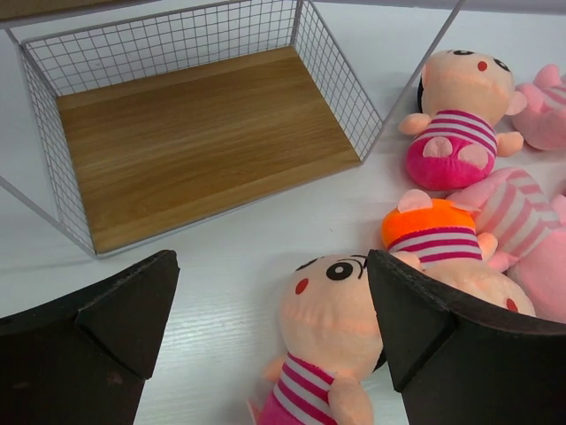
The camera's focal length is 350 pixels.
How far from the camera would you say the doll @ (x=332, y=310) is? approximately 9.6 in
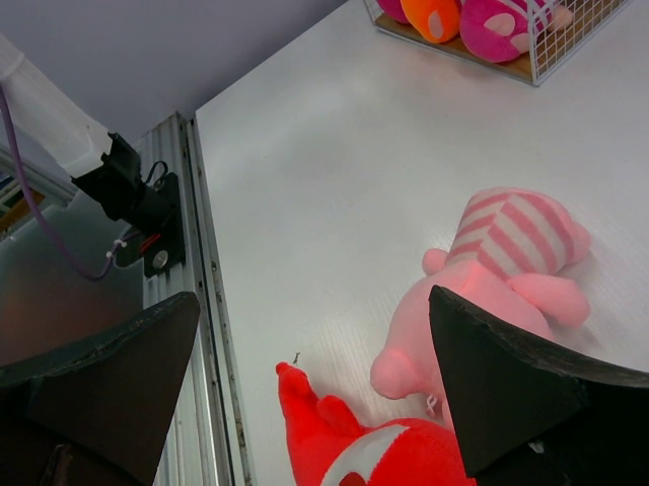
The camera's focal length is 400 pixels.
How far from the camera would you say the metal rail @ (x=215, y=353) is? approximately 18.1 in
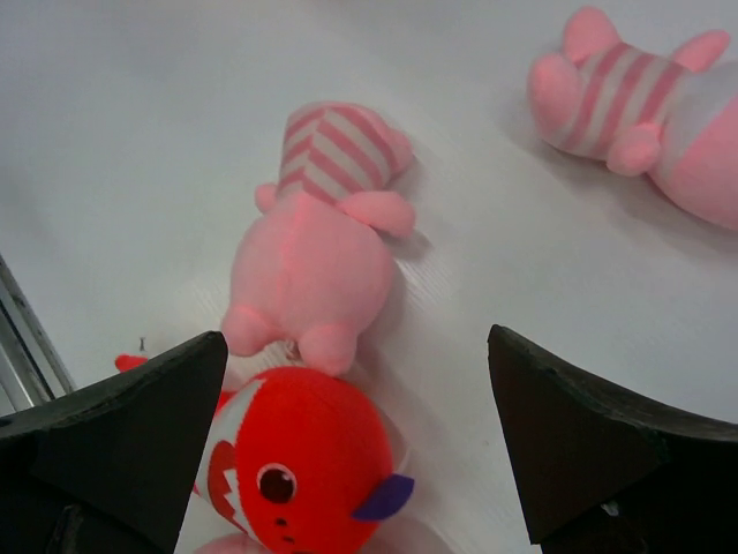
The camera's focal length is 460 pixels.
How far from the camera would you say the shark @ (x=300, y=461) is? approximately 9.7 in
